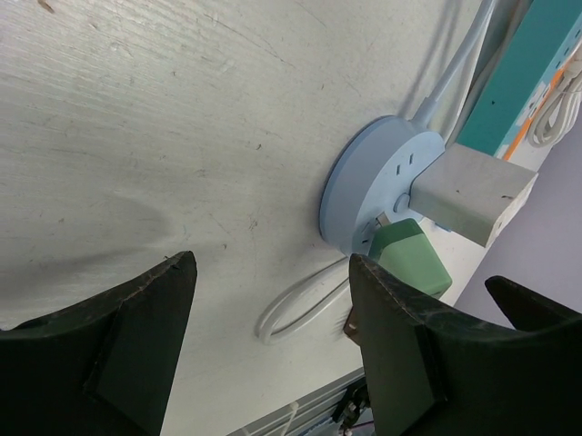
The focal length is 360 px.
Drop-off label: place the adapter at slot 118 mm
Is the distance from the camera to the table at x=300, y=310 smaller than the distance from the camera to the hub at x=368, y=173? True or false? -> false
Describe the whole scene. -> A dark gripper is seen from above a pale, scuffed tabletop. A round light-blue hub with a cable sits on the table, with a green block and a grey-white block beside it. A long teal object and a coiled white cable lie near the upper right corner.
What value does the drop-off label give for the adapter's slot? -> The label gives 118 mm.
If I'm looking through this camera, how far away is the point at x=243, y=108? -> Its depth is about 0.154 m.
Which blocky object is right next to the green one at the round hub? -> The grey-white block is right next to the green one.
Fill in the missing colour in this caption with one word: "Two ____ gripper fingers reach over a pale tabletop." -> Black
